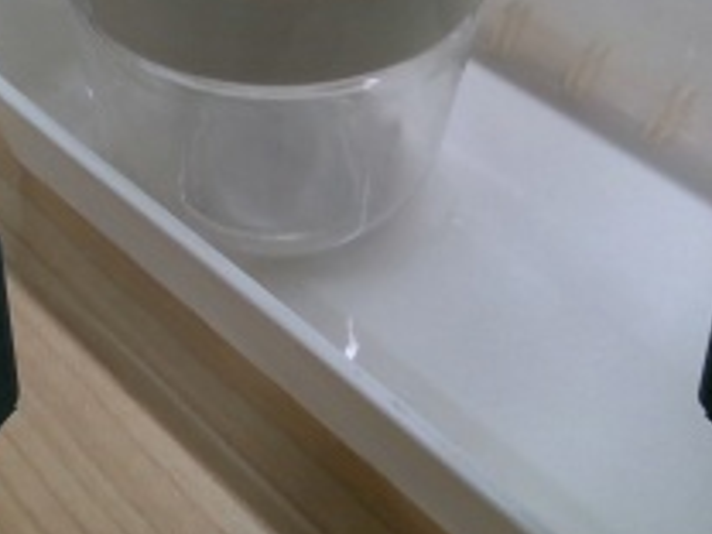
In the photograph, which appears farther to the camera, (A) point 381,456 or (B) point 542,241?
(B) point 542,241

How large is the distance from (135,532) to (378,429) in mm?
59

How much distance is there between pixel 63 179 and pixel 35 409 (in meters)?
0.050

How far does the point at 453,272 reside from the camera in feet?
0.603

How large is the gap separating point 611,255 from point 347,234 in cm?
6.7

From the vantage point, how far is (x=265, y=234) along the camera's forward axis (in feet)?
0.540

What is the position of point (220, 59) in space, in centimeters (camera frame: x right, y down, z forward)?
(-2.0, -3.1, 10.9)

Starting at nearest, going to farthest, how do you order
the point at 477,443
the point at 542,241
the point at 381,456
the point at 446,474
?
the point at 446,474
the point at 381,456
the point at 477,443
the point at 542,241

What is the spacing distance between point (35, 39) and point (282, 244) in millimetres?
84

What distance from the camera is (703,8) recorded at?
0.605 ft

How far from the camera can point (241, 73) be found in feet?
0.362

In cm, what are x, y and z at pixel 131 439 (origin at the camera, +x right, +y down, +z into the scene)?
(-4.7, 3.6, 15.5)

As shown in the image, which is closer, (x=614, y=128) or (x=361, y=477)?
(x=361, y=477)

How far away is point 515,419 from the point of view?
0.549 ft

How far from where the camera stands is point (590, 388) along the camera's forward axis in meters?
0.173

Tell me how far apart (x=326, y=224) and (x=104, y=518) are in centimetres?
7.7

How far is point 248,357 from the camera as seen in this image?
0.512 feet

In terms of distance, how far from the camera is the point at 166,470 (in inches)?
6.01

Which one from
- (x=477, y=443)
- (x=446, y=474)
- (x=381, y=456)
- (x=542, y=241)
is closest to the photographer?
(x=446, y=474)

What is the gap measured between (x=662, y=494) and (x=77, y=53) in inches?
7.03

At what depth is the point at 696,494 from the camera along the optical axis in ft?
0.536

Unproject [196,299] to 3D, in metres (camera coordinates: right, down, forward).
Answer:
(-0.032, 0.006, 0.147)

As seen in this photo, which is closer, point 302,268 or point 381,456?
point 381,456
